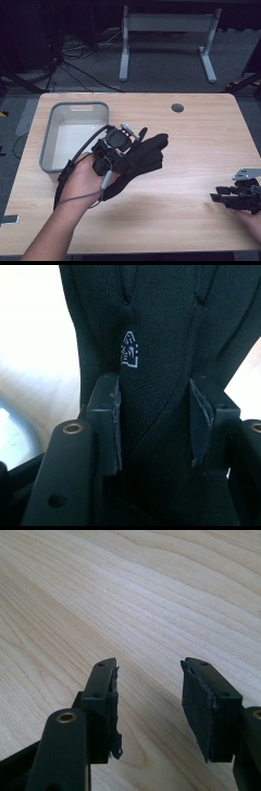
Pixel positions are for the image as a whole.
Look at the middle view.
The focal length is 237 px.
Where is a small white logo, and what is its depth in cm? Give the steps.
Position in the image: (130, 351)
Edges: (129, 331), (129, 366)
Size in pixels = 366 - 331 = 35 px
True size: about 1.3 cm
Depth = focal length * true size / size in pixels = 237 * 1.3 / 35 = 8.8 cm
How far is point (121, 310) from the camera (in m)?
0.090
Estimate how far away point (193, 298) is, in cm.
9.1
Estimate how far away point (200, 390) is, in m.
0.089
